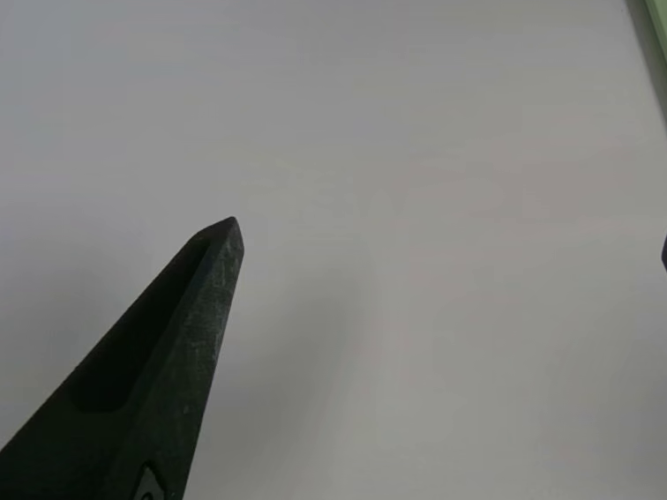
Query: please estimate depth for point <119, 67>
[A] 22.4 centimeters [B] 34.2 centimeters
Result: [B]
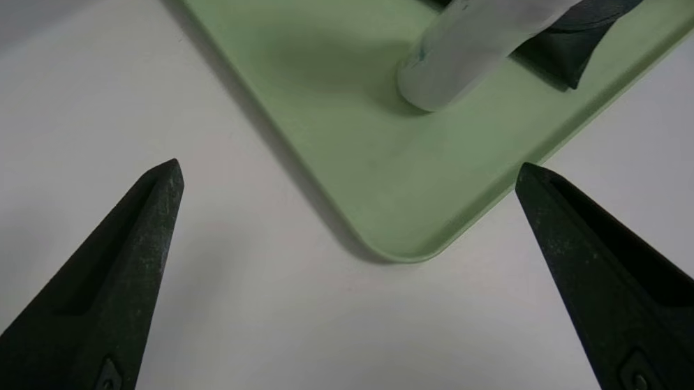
Query: please estimate depth for point <390, 241>
[A] 71.2 centimeters [B] 25.8 centimeters [C] 42.8 centimeters [D] 118.4 centimeters
Result: [B]
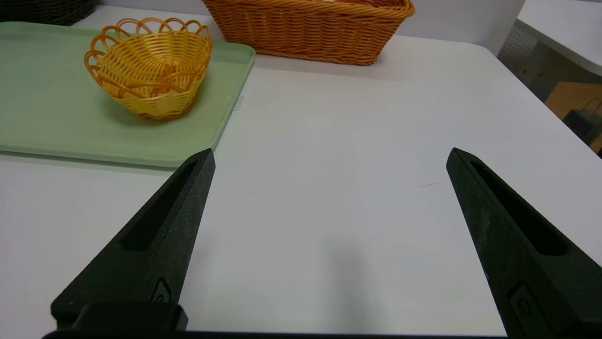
Query: please estimate depth for point <349, 250>
[A] 21.7 centimeters [B] 34.9 centimeters [C] 8.4 centimeters [D] 13.5 centimeters
Result: [A]
